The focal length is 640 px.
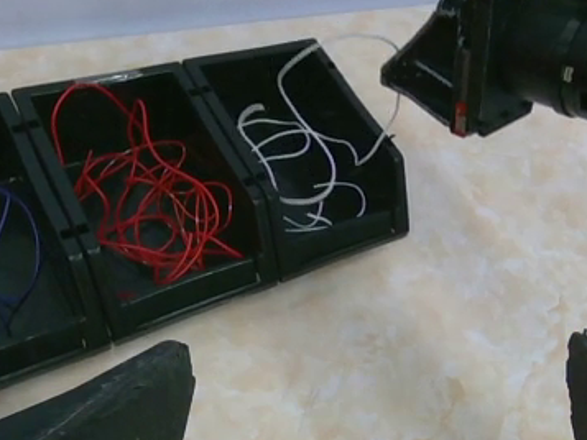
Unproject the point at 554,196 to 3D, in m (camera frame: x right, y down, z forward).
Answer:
(0.263, -0.025, 0.623)

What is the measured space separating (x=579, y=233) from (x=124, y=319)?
428 millimetres

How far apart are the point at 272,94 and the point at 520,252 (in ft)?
0.866

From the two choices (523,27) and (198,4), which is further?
(198,4)

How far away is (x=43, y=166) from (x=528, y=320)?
38.8 centimetres

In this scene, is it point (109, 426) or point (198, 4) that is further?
point (198, 4)

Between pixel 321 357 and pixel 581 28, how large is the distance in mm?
286

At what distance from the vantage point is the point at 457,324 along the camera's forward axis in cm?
50.9

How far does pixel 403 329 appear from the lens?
498 millimetres

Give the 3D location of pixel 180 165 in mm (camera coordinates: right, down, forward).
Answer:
(-87, -42, 523)

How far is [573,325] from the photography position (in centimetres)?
53.0

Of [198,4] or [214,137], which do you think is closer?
[214,137]

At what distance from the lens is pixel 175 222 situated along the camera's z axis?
1.652 ft

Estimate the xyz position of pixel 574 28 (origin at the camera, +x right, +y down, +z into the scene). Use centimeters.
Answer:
(12.9, -8.8, 28.8)

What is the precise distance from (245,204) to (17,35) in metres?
0.299

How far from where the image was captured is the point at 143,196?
521 mm

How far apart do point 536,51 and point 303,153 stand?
0.977 ft

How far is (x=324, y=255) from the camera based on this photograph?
486 millimetres

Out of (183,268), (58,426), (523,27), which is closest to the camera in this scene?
(58,426)

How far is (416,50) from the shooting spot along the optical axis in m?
0.384

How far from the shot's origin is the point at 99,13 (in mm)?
629

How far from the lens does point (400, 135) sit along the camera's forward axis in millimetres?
630

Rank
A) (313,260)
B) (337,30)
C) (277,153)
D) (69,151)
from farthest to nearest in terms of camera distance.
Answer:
(337,30) > (277,153) > (69,151) > (313,260)
